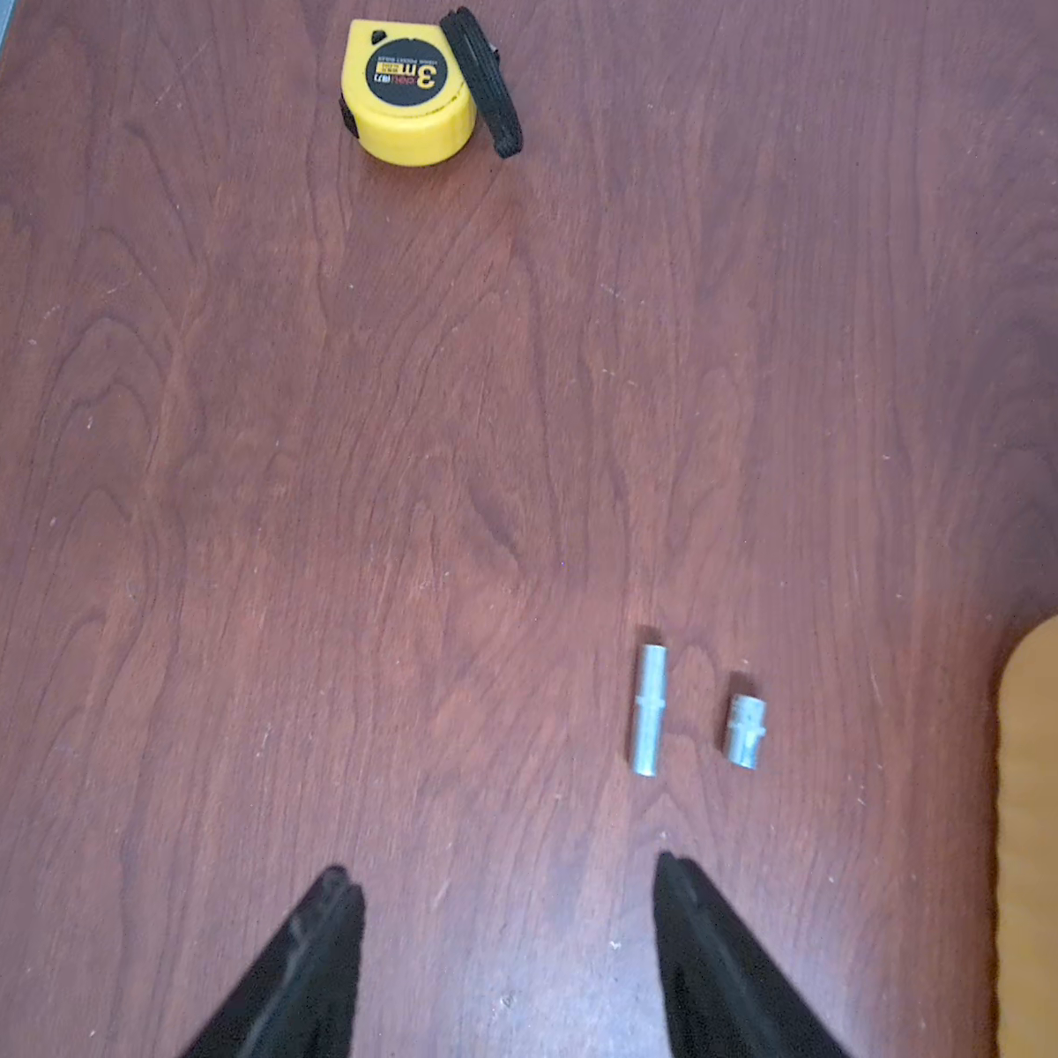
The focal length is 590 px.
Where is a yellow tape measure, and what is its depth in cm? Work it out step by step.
Pixel: (418, 78)
Endpoints: (341, 98), (501, 80)
Apparent size = √((501 - 341)² + (98 - 80)²) = 161 px
Real size ≈ 7.0 cm
Depth = focal length · real size / apparent size = 590 · 7.0 / 161 = 25.7 cm
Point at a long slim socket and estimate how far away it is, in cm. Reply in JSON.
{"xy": [653, 655], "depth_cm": 23.4}
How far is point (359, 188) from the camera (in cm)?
27.8
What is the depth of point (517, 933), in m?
0.228
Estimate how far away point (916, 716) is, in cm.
23.9
